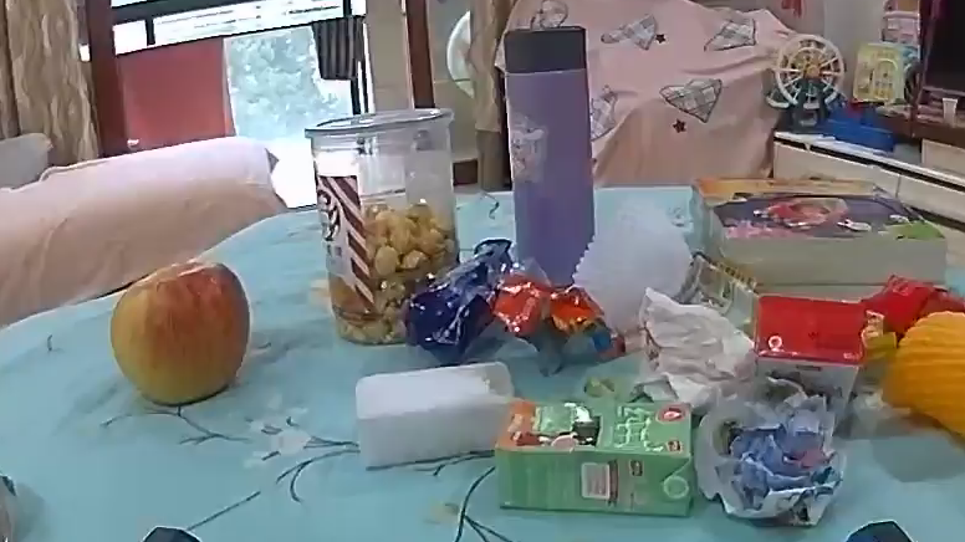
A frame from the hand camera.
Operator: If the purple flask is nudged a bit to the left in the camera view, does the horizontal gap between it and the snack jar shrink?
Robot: yes
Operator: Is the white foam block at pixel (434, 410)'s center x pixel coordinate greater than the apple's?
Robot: yes
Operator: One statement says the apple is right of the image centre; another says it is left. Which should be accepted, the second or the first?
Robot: the second
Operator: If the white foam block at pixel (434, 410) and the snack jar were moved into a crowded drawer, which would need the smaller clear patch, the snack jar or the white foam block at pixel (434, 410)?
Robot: the white foam block
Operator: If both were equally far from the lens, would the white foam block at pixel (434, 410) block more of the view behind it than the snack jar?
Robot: no
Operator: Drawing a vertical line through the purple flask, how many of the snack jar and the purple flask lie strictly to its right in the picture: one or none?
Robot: none
